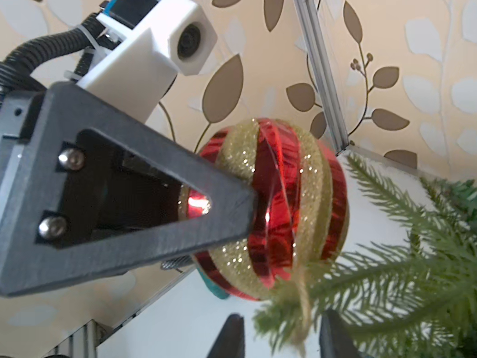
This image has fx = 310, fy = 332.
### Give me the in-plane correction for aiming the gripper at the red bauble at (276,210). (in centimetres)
Shift it 0.1 centimetres to the left and 2.2 centimetres up.

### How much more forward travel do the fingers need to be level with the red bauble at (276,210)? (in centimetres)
The red bauble at (276,210) is 2.9 centimetres ahead.

